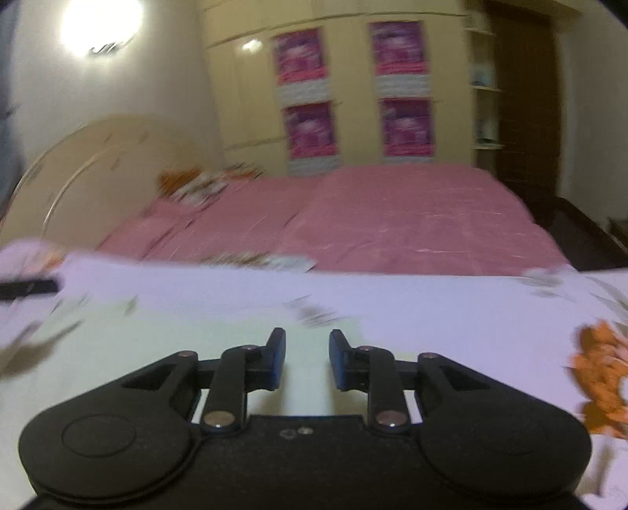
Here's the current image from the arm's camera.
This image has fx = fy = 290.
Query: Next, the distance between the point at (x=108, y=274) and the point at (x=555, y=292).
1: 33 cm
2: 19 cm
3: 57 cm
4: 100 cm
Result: 3: 57 cm
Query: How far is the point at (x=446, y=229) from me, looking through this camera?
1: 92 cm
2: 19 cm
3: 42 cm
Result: 1: 92 cm
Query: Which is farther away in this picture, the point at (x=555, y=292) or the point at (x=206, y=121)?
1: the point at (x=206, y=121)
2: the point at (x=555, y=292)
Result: 1: the point at (x=206, y=121)
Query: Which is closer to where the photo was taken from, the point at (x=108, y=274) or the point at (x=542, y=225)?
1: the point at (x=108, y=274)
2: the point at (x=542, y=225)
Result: 1: the point at (x=108, y=274)
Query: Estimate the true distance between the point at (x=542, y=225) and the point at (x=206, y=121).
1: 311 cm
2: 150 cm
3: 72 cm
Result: 1: 311 cm
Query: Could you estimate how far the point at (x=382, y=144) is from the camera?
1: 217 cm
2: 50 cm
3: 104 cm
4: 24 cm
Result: 1: 217 cm
